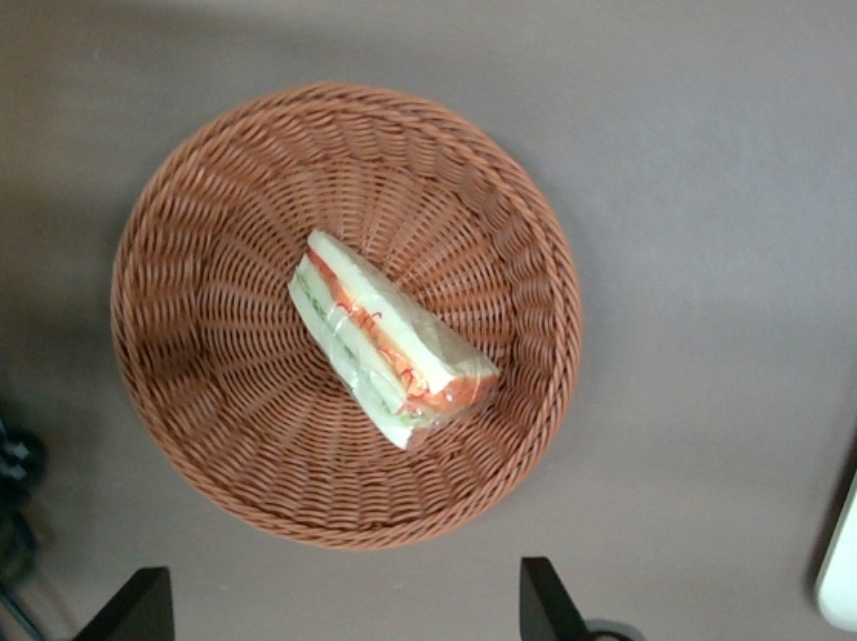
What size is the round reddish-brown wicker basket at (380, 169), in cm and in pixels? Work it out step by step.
Physical span ≈ 28.6 cm
Edges: (113, 316), (579, 316)
Apparent span = 579 - 113 = 466 px
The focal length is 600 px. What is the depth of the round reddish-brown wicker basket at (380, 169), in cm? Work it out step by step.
Distance = focal length × physical span / apparent span = 600 × 28.6 / 466 = 36.8 cm
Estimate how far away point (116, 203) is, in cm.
40.8
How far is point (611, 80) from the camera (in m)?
0.380
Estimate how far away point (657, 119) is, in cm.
38.5
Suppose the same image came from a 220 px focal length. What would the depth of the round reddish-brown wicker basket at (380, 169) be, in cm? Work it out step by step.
Distance = focal length × physical span / apparent span = 220 × 28.6 / 466 = 13.5 cm
